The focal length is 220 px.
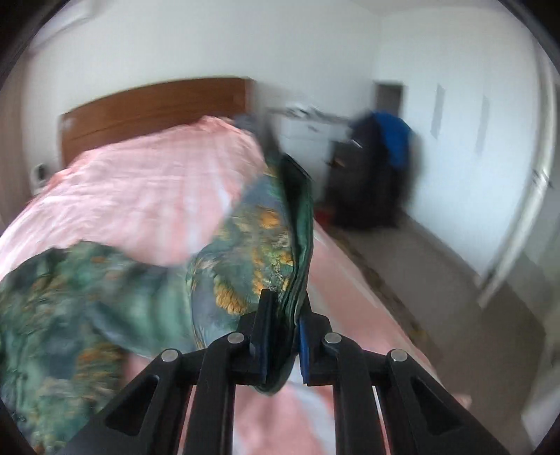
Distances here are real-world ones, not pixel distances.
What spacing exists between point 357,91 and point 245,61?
1.57 meters

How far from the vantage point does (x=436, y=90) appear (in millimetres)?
1380

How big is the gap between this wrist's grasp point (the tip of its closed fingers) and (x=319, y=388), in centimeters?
19.7

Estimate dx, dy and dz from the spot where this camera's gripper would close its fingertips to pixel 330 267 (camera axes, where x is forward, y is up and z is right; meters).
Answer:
(0.321, -0.023, 0.103)

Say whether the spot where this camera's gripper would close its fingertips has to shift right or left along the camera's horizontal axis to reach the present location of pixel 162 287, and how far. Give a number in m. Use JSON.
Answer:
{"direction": "left", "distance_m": 0.210}

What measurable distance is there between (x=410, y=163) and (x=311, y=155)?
1124 millimetres

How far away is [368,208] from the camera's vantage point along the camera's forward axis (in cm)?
188.6

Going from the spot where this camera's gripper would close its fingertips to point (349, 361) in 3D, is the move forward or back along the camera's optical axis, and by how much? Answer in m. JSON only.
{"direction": "back", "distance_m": 0.070}

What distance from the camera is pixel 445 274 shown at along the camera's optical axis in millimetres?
1317

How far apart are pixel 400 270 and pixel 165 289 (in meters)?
1.45

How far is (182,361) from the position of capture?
62mm

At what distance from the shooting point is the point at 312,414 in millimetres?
205

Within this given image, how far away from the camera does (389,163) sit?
1.71 m

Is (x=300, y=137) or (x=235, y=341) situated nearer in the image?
(x=235, y=341)

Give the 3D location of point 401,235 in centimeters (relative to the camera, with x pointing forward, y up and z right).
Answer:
(175.6, 4.2, 109.4)

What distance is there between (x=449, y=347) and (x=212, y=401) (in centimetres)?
132.9

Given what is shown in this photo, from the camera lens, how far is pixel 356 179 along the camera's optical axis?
1.76 m

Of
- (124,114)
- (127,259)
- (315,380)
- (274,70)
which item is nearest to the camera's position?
(315,380)

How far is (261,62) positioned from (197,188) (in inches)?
77.96

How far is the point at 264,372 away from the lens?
6.2 cm

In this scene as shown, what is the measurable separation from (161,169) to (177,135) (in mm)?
689

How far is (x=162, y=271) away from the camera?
0.37 m

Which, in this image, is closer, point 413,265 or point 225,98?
point 413,265

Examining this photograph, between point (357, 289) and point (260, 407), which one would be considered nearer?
point (260, 407)

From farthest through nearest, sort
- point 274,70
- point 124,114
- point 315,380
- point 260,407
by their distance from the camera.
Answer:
point 274,70
point 124,114
point 260,407
point 315,380

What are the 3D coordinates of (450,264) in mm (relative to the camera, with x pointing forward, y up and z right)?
(1439, -207, 1455)

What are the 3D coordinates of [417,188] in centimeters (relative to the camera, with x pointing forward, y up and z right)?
(194.1, 55.3, 144.5)
